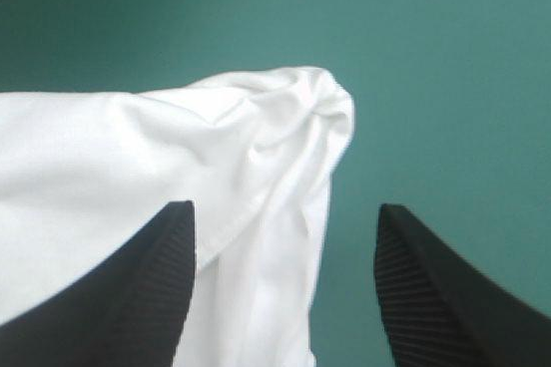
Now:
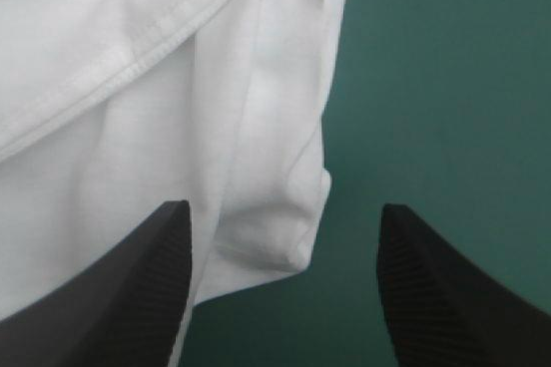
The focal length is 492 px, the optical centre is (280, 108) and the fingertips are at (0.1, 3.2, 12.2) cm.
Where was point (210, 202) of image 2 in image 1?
out of view
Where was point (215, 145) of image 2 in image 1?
[230, 342]
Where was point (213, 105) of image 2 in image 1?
[229, 310]
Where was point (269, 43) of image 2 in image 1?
[270, 262]
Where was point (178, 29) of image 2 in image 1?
[208, 255]
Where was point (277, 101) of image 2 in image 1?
[276, 304]
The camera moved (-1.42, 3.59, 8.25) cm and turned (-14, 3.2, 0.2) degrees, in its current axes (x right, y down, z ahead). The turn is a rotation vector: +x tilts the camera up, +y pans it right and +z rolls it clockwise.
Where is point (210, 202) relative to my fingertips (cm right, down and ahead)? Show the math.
In image 1: out of view, so can't triangulate
Depth ≈ 15.3 cm
Right of the camera = (x − centre x) × depth / focal length = (210 − 280) × 15.3 / 492 = -2.2 cm
Down from the camera = (y − centre y) × depth / focal length = (202 − 108) × 15.3 / 492 = 2.9 cm
Offset = (right, down, depth) − fingertips = (-2.2, 2.9, 15.3) − (0.1, 3.2, 12.2) = (-2.3, -0.3, 3.1) cm
Is that point where the fingertips would close? no
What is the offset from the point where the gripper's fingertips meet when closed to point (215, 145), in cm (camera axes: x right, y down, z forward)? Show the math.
In image 1: (230, 342)
Lens distortion: small
Corrected for the turn = (230, 342) rotated by (14, -3.2, -0.2) degrees = (208, 209)
Parallax in y = 209 − 145 = 64 px
Pixels from centre = 209 − 108 = 101 px
Depth = (focal length × move down − pixels from centre × move ahead) / parallax = (492 × 3.59 − 101 × 8.25) / 64 = (1766.28 − 833.25) / 64 = 933.03 / 64 = 14.6 cm
Right of the camera = (x − centre x) × depth / focal length = (215 − 280) × 14.6 / 492 = -1.9 cm
Down from the camera = (y − centre y) × depth / focal length = (145 − 108) × 14.6 / 492 = 1.1 cm
Offset = (right, down, depth) − fingertips = (-1.9, 1.1, 14.6) − (0.1, 3.2, 12.2) = (-2.0, -2.1, 2.4) cm
Is that point where the fingertips would close? no
